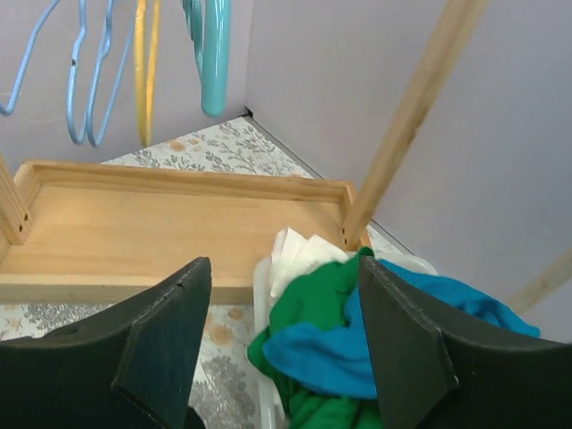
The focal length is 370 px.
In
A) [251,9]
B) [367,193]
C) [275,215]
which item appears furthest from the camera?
[251,9]

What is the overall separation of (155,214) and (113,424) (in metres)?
0.589

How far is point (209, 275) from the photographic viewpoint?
14.5cm

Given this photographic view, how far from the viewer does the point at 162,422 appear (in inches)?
3.62

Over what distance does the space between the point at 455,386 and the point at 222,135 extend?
0.800 metres

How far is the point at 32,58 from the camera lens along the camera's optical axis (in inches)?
21.62

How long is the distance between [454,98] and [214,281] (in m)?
0.434

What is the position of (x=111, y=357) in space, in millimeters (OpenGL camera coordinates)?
(-32, -26, -66)

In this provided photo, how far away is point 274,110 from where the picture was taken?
838 millimetres

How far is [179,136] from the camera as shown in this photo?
2.732 ft

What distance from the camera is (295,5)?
677 millimetres

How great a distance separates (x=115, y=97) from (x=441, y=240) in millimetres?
644

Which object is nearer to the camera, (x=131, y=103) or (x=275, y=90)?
(x=131, y=103)

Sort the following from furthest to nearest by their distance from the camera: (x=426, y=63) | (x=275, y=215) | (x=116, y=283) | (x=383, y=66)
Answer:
(x=275, y=215)
(x=383, y=66)
(x=116, y=283)
(x=426, y=63)

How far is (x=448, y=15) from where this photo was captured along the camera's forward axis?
0.369 meters

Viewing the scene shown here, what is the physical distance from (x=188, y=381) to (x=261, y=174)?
652mm

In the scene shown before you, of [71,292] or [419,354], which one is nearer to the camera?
[419,354]

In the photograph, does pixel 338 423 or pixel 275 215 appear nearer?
pixel 338 423

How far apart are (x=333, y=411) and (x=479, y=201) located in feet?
1.326

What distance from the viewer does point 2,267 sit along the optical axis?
1.671 ft

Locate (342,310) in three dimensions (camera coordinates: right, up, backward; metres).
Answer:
(0.060, -0.103, -0.389)

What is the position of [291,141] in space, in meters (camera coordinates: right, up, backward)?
(0.012, 0.167, -0.840)

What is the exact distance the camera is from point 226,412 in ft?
1.455
